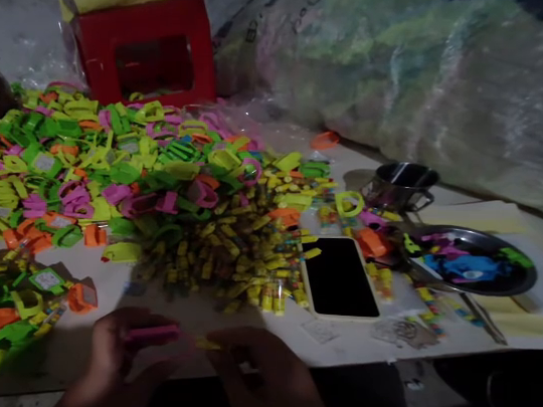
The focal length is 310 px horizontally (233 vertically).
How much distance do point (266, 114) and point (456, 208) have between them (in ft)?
1.361

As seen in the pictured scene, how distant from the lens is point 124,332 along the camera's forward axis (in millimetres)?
209

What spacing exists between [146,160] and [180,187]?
124 millimetres

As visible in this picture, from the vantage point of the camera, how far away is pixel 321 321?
0.409m

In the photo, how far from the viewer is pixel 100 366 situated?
17.3cm

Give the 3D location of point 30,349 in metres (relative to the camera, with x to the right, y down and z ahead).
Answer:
(-0.264, 0.215, 0.259)

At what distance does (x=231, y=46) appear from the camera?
81.1 cm

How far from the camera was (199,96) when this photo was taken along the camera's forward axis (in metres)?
0.788

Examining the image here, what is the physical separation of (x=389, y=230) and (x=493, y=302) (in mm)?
175

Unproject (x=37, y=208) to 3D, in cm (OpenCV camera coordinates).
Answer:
(-43.3, -0.3, 50.7)

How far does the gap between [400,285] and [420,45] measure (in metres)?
0.448

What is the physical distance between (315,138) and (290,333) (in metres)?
0.556

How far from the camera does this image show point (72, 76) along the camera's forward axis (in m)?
0.805

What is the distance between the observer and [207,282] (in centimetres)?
41.6

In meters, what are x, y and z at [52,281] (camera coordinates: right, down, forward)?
(-0.299, 0.136, 0.357)

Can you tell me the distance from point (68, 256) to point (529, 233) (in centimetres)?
65.9

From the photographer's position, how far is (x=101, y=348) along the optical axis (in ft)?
0.589

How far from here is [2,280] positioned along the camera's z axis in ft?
1.044
